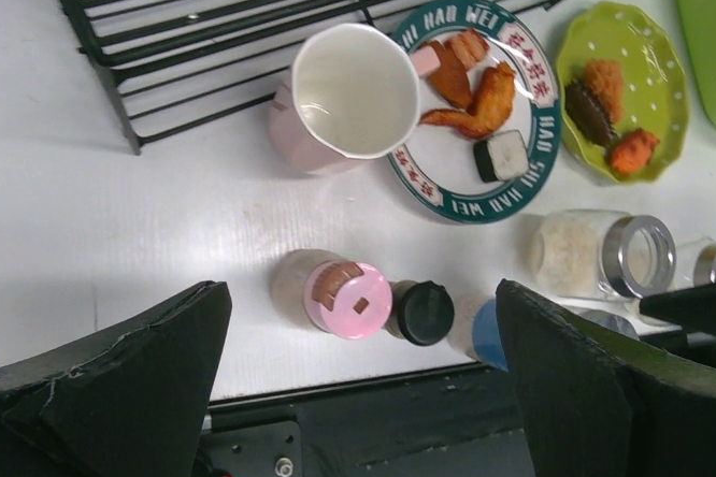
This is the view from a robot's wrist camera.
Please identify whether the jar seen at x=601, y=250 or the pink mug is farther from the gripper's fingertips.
The jar.
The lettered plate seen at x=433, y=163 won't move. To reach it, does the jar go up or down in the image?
Up.
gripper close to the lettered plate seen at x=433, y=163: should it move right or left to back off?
Left.
